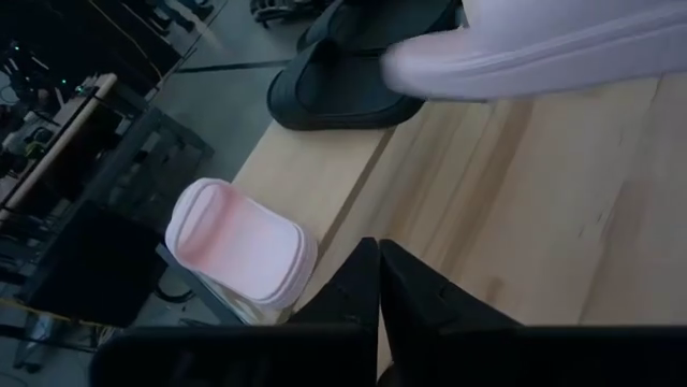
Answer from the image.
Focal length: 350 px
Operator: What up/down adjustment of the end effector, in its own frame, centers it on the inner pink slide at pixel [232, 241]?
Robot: Down 4.4 inches.
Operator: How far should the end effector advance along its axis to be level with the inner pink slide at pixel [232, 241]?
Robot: ~8.9 inches.
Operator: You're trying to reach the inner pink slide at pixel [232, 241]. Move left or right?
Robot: Left.
